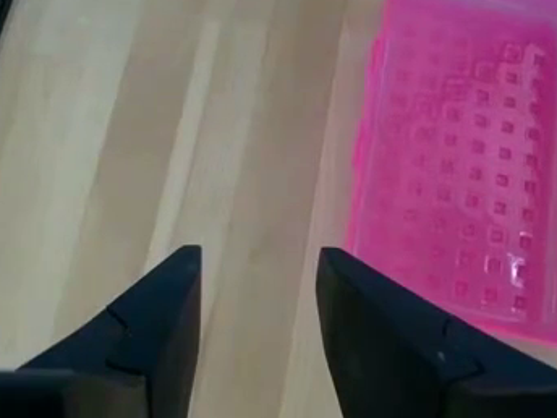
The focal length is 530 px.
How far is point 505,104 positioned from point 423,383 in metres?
0.312

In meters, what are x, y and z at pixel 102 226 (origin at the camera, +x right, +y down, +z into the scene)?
(-0.113, 0.011, 0.327)

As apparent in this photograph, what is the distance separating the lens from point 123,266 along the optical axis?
0.322 meters

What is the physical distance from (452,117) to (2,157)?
0.294 metres

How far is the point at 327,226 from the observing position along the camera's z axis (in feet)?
1.080

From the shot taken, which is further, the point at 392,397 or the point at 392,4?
the point at 392,4

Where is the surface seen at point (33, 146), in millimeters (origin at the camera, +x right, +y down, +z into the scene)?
(-167, -42, 338)

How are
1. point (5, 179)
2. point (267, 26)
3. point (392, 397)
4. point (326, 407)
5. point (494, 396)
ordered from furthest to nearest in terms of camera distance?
1. point (267, 26)
2. point (5, 179)
3. point (326, 407)
4. point (392, 397)
5. point (494, 396)

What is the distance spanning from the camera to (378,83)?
1.088 feet

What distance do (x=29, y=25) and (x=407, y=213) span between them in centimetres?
29.3

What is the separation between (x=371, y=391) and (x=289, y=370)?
0.238 metres

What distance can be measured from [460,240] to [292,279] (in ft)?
0.325

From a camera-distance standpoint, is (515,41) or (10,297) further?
(515,41)

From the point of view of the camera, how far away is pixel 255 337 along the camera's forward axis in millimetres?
313

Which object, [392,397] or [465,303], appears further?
[465,303]

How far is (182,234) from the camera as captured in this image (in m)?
0.327

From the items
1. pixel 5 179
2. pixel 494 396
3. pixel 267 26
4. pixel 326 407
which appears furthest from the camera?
pixel 267 26

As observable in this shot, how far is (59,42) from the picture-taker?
1.170 feet

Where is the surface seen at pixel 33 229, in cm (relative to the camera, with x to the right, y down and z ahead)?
(-16.0, 1.4, 32.5)

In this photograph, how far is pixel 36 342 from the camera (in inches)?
12.21

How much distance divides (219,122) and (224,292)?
0.363 feet

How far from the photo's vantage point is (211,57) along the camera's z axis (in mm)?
355

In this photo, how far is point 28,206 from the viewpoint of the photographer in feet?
1.079
